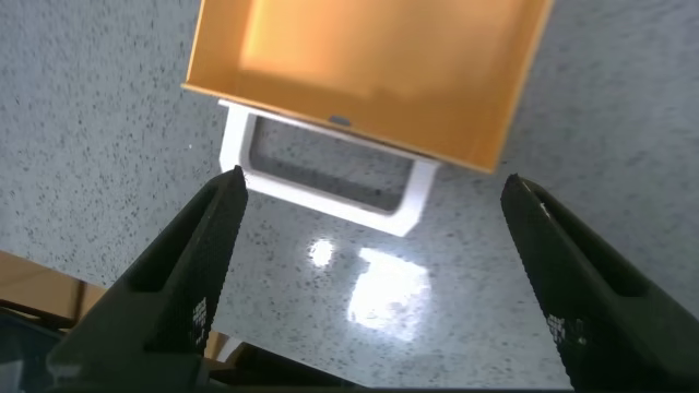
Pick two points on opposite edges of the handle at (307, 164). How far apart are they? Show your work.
Real size ≈ 14.6 cm
Edges: (223, 138), (425, 201)
Size in the image = √((425 − 223)² + (201 − 138)²) = 212 px
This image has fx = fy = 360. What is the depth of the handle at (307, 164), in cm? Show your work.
Distance from the camera = focal length × real size / size in the image = 360 × 14.6 / 212 = 24.8 cm
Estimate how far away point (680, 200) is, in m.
0.240
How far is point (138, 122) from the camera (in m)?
0.294
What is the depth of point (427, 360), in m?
0.280
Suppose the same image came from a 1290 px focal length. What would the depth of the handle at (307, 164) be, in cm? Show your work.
Distance from the camera = focal length × real size / size in the image = 1290 × 14.6 / 212 = 88.8 cm
